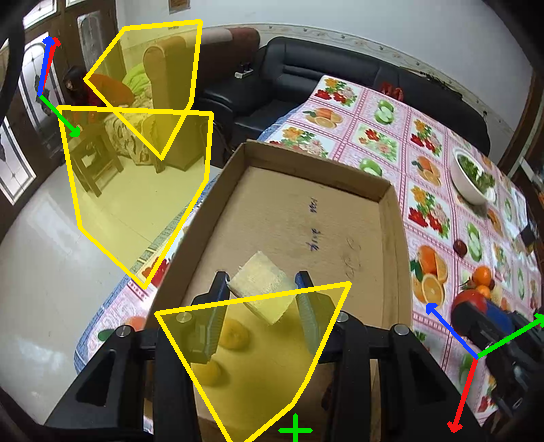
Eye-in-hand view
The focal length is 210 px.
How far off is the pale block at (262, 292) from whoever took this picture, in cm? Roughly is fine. 10
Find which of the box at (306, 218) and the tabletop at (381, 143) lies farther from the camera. tabletop
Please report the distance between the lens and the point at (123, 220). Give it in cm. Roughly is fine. 118
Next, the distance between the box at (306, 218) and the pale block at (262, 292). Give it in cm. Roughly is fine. 15
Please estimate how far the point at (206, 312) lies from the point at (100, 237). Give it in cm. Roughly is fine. 146
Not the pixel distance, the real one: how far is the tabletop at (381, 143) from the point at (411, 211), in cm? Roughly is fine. 17
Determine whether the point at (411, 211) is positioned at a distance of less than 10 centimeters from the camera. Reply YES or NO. NO
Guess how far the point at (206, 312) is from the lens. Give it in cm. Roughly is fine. 8
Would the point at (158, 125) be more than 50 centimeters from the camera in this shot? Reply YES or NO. YES
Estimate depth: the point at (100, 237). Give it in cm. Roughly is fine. 110
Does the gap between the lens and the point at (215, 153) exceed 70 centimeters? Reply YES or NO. YES
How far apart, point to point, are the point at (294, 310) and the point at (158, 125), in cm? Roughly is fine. 140
